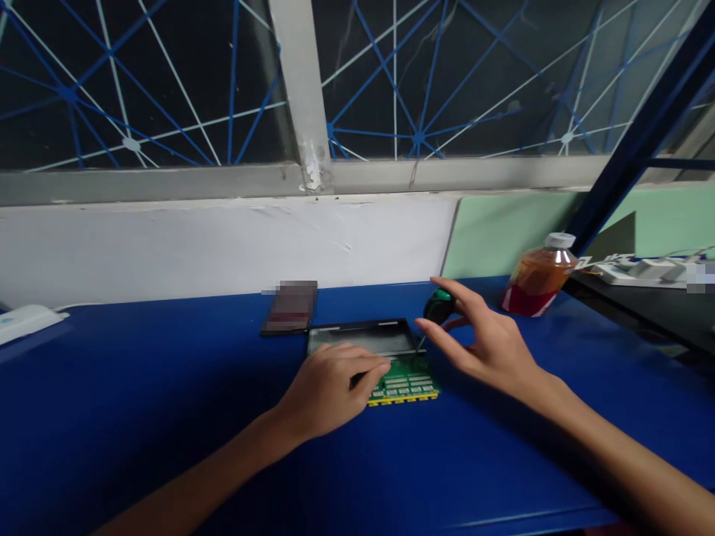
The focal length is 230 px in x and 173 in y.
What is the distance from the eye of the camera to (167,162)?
1.277 ft

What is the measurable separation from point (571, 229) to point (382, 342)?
449mm

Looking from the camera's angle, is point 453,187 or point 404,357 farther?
point 453,187

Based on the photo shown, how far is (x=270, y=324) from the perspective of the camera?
14.79 inches

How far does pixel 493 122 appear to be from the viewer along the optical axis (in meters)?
0.408

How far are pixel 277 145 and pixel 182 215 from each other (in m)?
0.223

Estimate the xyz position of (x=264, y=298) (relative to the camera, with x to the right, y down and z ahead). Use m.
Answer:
(-0.155, 0.066, 0.390)

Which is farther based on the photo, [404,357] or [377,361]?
[404,357]

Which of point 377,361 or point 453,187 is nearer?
point 377,361

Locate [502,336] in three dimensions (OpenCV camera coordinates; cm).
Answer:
(11.9, 7.4, 18.6)

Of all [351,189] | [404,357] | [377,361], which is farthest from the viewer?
[351,189]

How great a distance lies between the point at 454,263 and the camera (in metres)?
0.483

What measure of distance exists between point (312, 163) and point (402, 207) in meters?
0.185

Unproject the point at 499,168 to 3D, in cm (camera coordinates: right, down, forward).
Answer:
(29.3, -27.1, 45.6)

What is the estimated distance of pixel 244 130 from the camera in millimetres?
364

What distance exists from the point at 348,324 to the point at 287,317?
0.104m

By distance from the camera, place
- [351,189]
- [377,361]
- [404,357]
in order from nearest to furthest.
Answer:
[377,361] < [404,357] < [351,189]

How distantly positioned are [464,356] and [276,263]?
0.371 meters

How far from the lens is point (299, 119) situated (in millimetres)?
345

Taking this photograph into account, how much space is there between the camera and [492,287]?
19.28 inches

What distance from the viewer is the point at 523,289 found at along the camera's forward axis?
1.166 feet

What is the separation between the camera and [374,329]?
0.378 meters

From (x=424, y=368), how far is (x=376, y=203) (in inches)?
12.99
